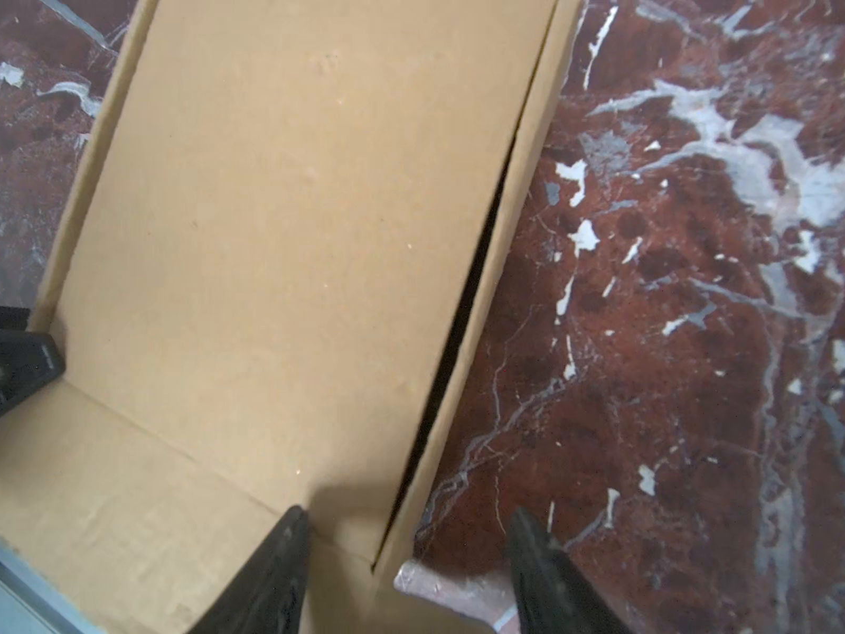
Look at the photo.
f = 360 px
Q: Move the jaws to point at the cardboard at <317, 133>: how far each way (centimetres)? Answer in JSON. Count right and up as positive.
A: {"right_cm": -2.5, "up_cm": 8.6}
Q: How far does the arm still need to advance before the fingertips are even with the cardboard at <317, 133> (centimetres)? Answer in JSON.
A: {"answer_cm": 6.1}
